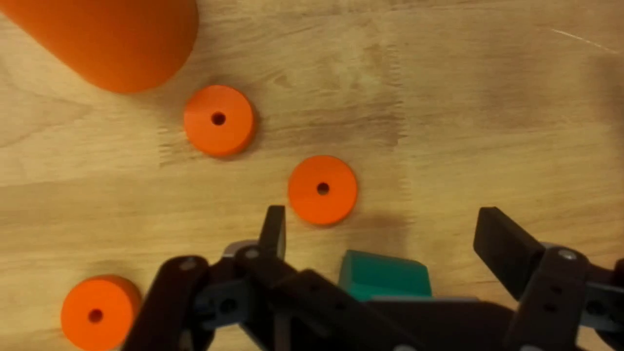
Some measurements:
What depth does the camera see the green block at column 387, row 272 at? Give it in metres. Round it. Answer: 0.17
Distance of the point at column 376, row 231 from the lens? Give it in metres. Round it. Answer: 0.20
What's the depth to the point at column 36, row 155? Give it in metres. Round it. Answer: 0.19
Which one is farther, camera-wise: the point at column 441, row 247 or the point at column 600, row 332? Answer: point at column 441, row 247
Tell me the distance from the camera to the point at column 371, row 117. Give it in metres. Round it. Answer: 0.20
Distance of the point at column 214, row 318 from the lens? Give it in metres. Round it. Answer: 0.11
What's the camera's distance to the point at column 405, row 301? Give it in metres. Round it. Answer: 0.10
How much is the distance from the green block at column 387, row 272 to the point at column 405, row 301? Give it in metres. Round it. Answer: 0.08
